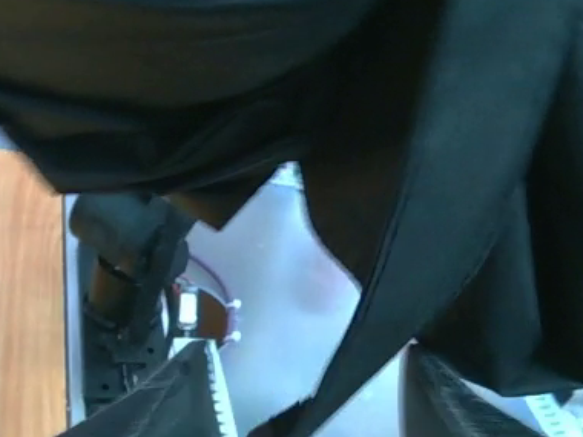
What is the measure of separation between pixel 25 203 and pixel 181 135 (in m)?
0.63

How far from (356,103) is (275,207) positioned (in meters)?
0.73

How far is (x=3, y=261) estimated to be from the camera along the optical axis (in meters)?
0.61

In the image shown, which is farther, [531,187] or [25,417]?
[25,417]

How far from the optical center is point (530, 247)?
0.371ft

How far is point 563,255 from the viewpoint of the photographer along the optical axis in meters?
0.11

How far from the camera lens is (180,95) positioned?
0.322ft

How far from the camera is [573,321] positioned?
0.384ft

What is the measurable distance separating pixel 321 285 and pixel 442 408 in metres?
0.64

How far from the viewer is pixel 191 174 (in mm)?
118

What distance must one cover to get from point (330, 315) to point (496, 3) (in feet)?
2.07

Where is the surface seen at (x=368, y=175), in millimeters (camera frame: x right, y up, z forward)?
(13, 7, 114)

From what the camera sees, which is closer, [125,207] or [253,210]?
[125,207]

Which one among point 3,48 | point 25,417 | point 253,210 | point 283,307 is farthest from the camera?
point 253,210

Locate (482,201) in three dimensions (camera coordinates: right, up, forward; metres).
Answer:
(0.027, 0.002, 0.094)

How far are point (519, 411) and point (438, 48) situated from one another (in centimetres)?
67.3

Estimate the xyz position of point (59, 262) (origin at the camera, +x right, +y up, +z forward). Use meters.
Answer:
(-0.220, -0.043, 0.632)

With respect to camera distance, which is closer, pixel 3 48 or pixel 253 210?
pixel 3 48

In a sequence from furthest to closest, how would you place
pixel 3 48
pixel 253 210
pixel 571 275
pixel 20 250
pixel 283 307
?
pixel 253 210 > pixel 283 307 > pixel 20 250 > pixel 571 275 > pixel 3 48

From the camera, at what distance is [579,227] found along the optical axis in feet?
0.36

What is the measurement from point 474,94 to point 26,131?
2.93 inches

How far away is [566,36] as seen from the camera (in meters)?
0.09

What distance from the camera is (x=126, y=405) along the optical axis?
103mm
